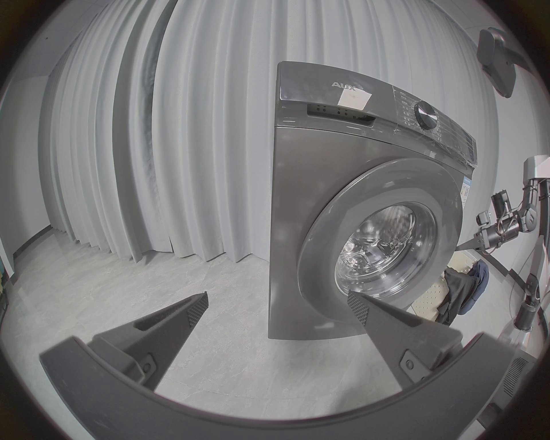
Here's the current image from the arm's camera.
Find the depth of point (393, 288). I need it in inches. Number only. 14.2
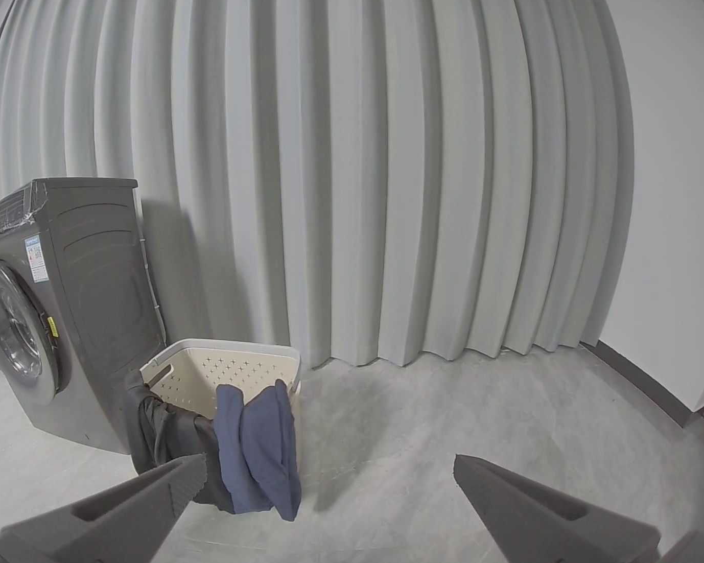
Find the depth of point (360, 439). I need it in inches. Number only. 29.3
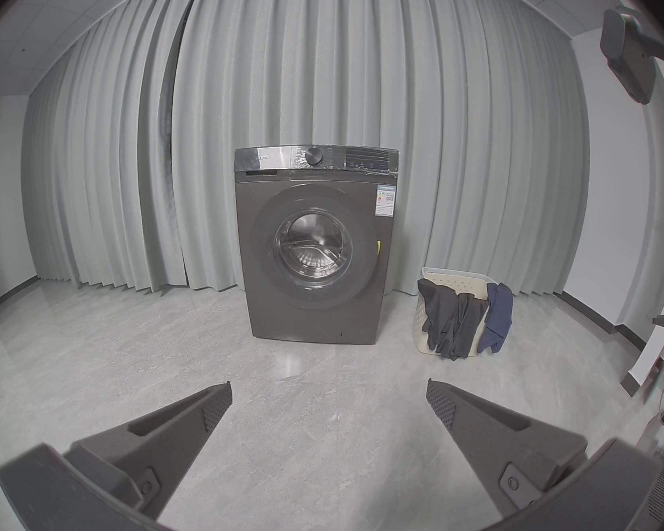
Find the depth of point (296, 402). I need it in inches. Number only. 25.1
